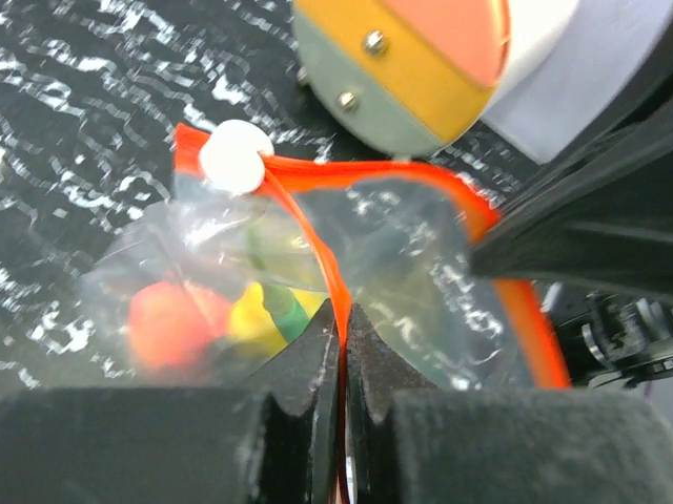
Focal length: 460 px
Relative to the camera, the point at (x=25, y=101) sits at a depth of 44.0 cm.
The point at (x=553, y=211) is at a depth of 14.4 cm.
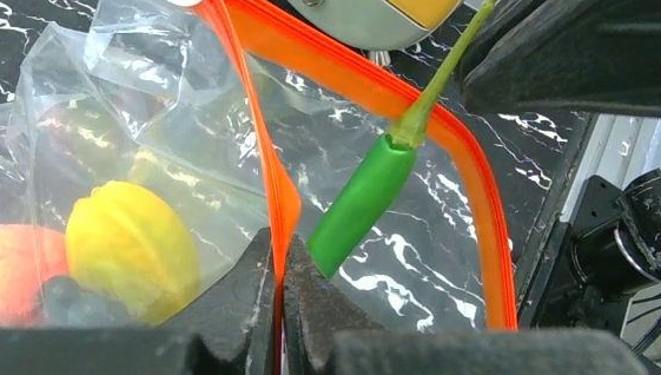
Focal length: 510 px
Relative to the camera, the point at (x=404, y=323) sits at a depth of 40.9 cm.
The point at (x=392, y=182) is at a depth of 17.0 cm.
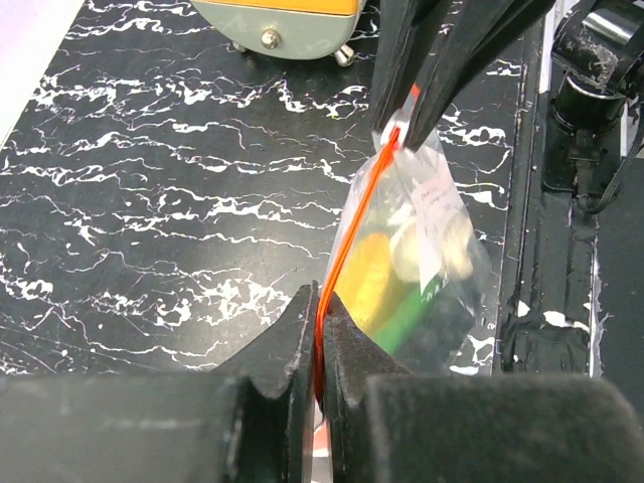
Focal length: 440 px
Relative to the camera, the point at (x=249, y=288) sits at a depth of 46.3 cm.
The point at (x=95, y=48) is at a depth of 68.0 cm.
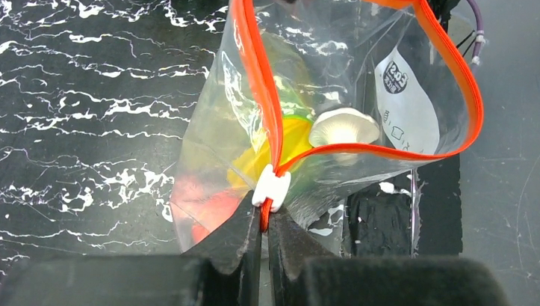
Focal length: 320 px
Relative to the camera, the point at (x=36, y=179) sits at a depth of 40.9 cm.
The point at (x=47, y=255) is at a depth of 37.5 cm.
